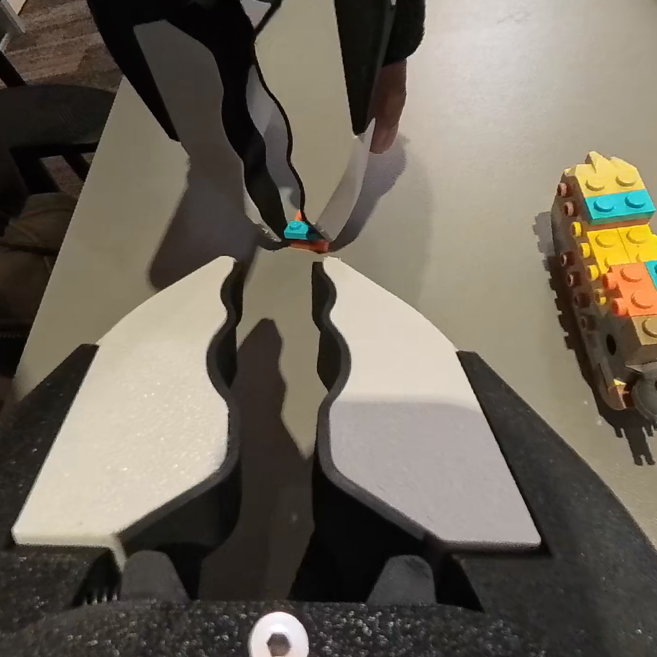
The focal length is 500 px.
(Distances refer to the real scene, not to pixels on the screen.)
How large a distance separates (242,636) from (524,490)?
0.043 meters

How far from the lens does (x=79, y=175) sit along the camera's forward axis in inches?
18.55

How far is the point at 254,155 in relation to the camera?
0.176 metres

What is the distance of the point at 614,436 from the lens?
161 millimetres

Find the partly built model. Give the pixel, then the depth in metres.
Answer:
(626, 293), 0.139 metres

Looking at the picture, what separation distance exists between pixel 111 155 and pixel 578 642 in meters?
0.284

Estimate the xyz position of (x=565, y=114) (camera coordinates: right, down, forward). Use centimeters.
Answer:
(10.0, -9.3, 22.0)

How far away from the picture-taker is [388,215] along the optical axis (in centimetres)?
21.2

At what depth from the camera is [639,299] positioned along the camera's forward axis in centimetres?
13.6

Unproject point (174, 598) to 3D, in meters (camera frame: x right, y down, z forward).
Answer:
(-0.018, 0.030, 0.057)

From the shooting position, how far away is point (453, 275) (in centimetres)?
19.4

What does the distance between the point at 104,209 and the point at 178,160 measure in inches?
1.80

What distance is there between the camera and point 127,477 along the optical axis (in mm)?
69

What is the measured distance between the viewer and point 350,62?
135 millimetres
